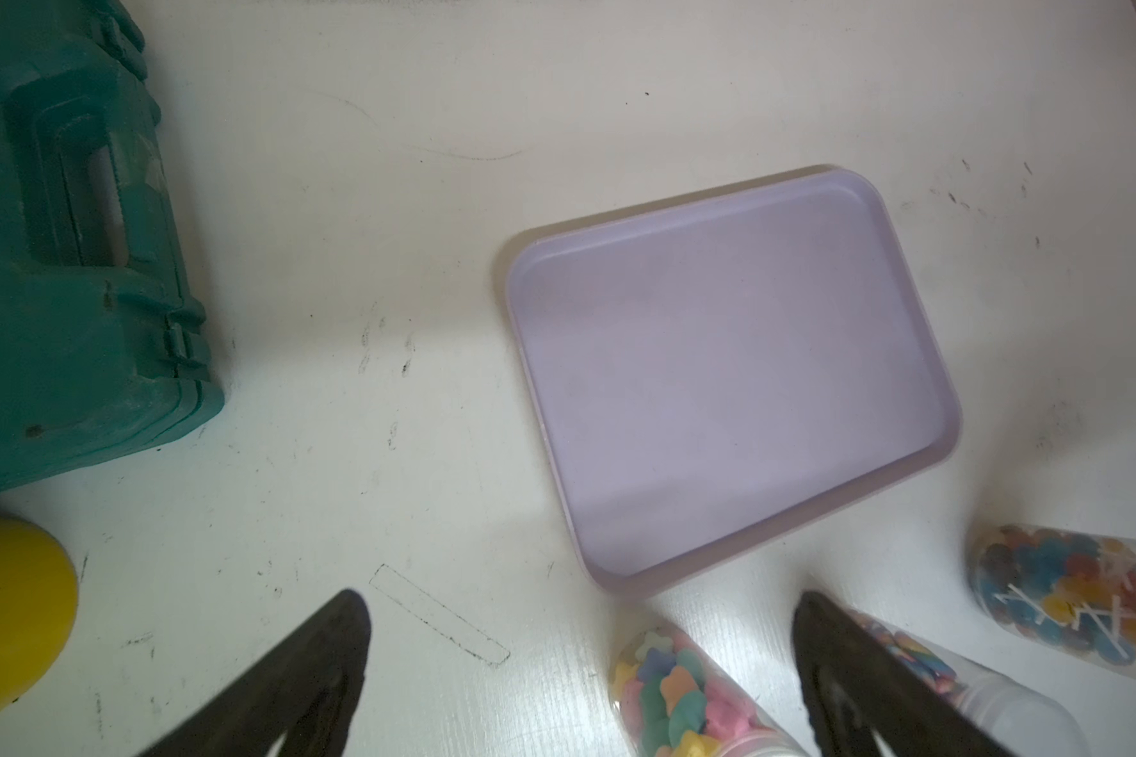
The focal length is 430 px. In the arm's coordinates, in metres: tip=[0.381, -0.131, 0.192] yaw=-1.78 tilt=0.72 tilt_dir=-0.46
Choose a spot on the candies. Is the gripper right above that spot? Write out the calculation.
Candies: at (1060, 599)
Where the gripper would land: (521, 526)
Error right in the picture ~ 0.324 m
Error up in the picture ~ -0.041 m
Picture right, in the arm's axes = (cos(yaw), sin(yaw)) = (cos(-1.78), sin(-1.78)) = (-0.208, -0.978)
Picture up, in the arm's axes = (-sin(yaw), cos(yaw)) = (0.978, -0.208)
Move = error right * picture right + error up * picture up = 0.324 * (-0.208, -0.978) + (-0.041) * (0.978, -0.208) = (-0.107, -0.308) m
Target = tip + move = (0.381, -0.131) + (-0.107, -0.308) = (0.274, -0.439) m
Distance to move = sqrt((-0.107)**2 + (-0.308)**2) = 0.326 m
Lined up (within 0.02 m)? 0.326 >= 0.02, so no
